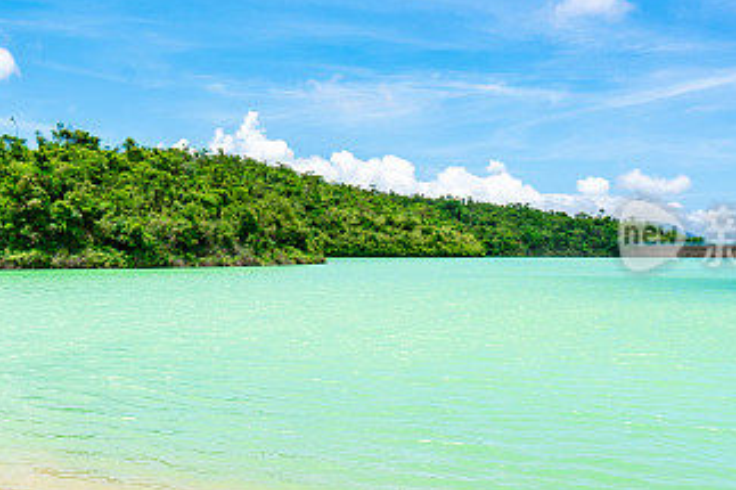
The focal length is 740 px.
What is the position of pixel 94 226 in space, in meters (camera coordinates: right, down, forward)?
(-27.81, -1.72, 70.91)

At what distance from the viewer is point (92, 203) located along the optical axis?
229 ft

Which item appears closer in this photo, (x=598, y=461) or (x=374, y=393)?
(x=598, y=461)

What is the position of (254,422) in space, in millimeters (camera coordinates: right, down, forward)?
(-1848, 2761, 11405)

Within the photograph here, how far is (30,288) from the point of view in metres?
40.8

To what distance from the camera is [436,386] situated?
50.3 ft

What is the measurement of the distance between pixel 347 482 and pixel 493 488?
1.64 meters

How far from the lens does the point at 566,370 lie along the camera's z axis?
18.1m

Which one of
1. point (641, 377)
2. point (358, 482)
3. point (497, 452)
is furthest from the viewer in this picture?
point (641, 377)

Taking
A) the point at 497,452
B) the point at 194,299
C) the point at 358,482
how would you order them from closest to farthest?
the point at 358,482 → the point at 497,452 → the point at 194,299

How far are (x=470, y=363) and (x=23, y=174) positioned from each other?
205ft

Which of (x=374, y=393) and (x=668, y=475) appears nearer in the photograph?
(x=668, y=475)

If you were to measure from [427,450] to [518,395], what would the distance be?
464 centimetres

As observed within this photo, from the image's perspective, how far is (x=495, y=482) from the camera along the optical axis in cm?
932

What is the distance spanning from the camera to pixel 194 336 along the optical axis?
21.7 metres

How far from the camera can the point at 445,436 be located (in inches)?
447

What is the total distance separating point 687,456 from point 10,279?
4928 centimetres

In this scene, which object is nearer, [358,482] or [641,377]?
[358,482]

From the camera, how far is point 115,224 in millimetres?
70283

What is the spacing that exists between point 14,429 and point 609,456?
8271 millimetres

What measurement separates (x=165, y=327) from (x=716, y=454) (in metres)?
16.8

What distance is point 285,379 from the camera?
15301mm

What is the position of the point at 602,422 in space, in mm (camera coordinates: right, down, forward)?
(3482, 2811, 12831)
